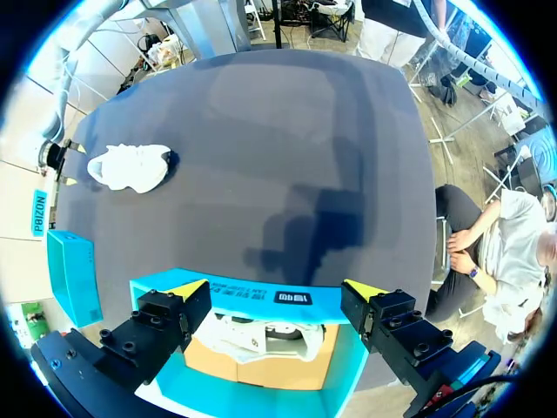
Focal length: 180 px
the teal shoebox @ (236, 287) depth value - 28.8 centimetres.
the spot at (228, 179) distance to camera - 36.3 centimetres.
dist the spot at (231, 201) to the teal shoebox @ (236, 287) - 16.6 centimetres.
the spot at (257, 70) → the spot at (322, 188) length - 37.8 centimetres.
camera depth of the spot at (416, 198) - 32.8 centimetres.
the spot at (322, 188) range from camera - 34.6 centimetres.
the spot at (157, 216) vs the spot at (367, 313) farther - The spot at (157, 216).
camera depth of the spot at (231, 201) - 35.8 centimetres.
